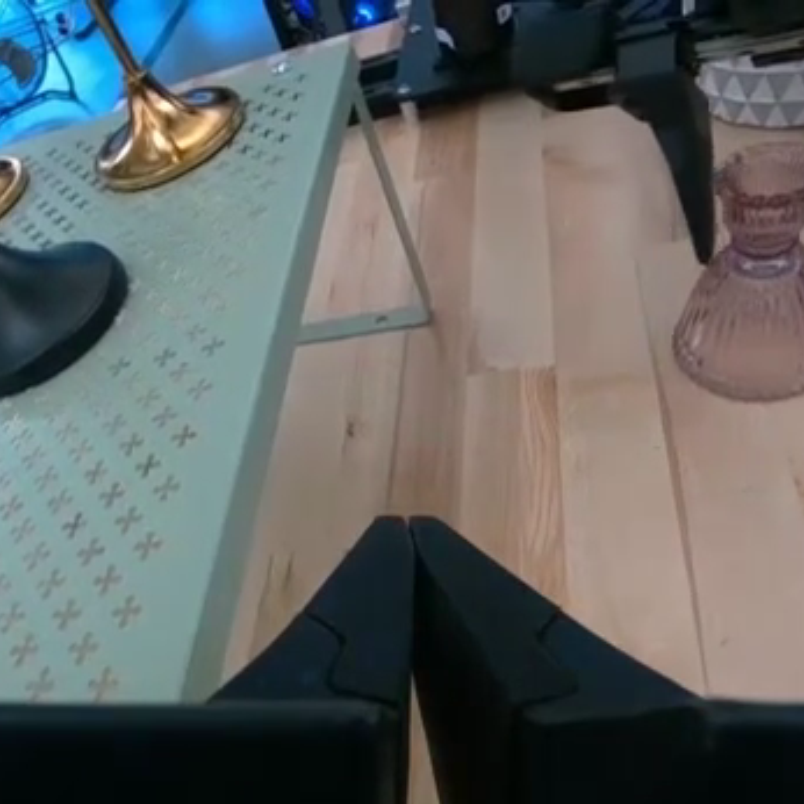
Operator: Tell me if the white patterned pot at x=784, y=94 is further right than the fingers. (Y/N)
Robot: Y
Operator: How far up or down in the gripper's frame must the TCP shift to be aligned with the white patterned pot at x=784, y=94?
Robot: up by 8.8 centimeters
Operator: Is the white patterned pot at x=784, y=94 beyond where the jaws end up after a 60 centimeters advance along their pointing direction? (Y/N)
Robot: N
